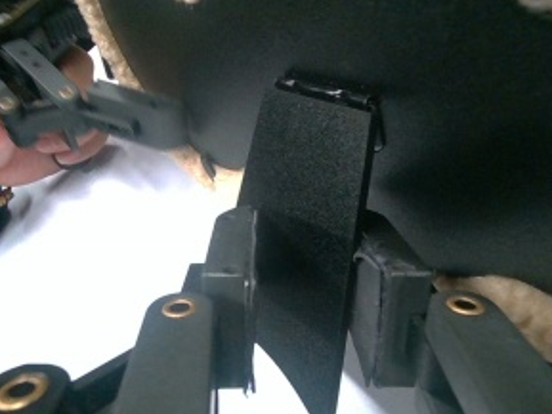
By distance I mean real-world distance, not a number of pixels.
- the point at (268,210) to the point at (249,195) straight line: 0.01 meters
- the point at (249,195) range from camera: 0.11 meters
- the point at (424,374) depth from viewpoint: 0.07 meters
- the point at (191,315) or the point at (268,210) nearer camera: the point at (191,315)
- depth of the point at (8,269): 0.26 meters
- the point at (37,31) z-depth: 0.20 meters
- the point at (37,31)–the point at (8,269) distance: 0.15 meters
